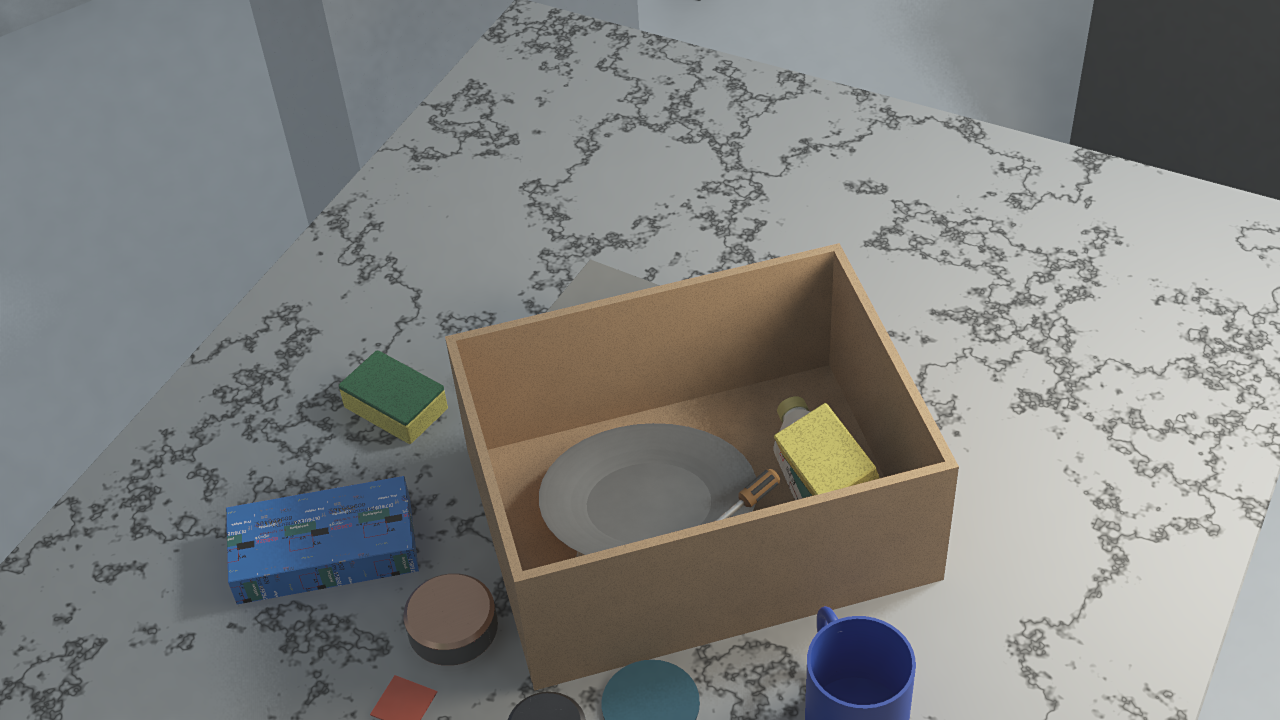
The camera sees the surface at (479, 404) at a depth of 170 cm.
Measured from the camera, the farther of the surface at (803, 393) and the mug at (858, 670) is the surface at (803, 393).
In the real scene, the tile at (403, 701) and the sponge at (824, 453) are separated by 45 cm, point to point.
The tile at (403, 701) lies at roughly 156 cm from the camera.
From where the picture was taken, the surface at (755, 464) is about 172 cm away.
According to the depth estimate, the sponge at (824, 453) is 159 cm from the camera.
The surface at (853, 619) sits 148 cm from the camera.
